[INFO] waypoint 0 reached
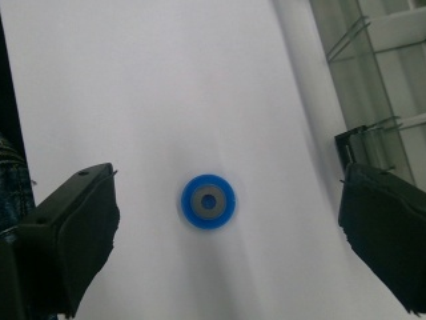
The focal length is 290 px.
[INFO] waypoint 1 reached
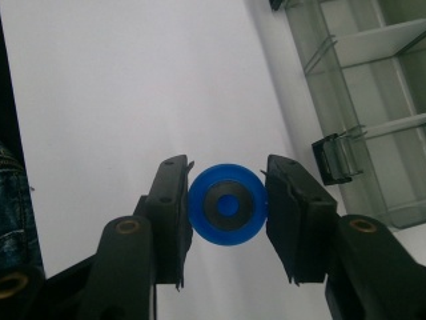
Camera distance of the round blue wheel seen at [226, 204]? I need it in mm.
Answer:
87 mm
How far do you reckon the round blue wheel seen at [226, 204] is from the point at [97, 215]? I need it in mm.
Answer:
112 mm
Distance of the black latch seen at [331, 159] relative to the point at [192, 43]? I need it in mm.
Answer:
112 mm
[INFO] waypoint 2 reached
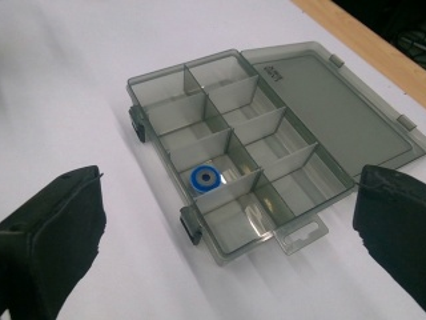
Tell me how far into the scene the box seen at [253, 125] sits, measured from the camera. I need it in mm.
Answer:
281 mm
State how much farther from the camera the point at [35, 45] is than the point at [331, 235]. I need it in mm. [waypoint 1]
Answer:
111 mm
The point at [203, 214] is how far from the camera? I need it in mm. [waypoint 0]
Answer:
153 mm
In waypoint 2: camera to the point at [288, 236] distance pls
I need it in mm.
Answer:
220 mm
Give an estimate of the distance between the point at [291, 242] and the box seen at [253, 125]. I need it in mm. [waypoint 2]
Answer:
115 mm
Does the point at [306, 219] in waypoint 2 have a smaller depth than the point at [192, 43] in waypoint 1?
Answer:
no
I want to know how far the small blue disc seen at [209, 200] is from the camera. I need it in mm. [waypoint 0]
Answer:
157 mm
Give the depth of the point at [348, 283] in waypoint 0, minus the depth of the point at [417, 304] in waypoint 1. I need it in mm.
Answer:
118 mm
